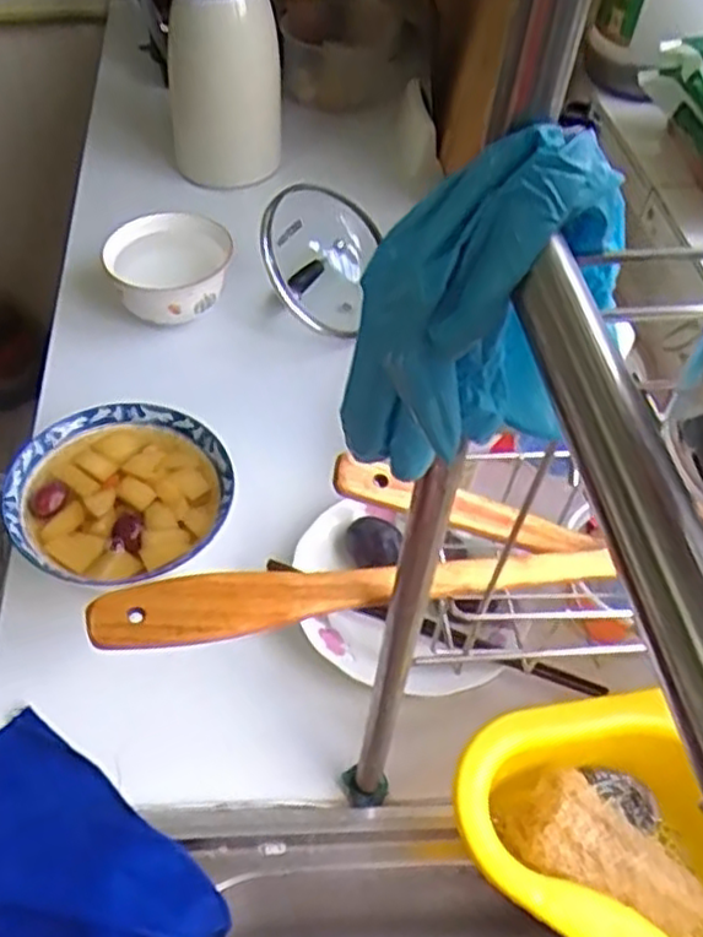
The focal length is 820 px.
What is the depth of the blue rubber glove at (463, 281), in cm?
21.7
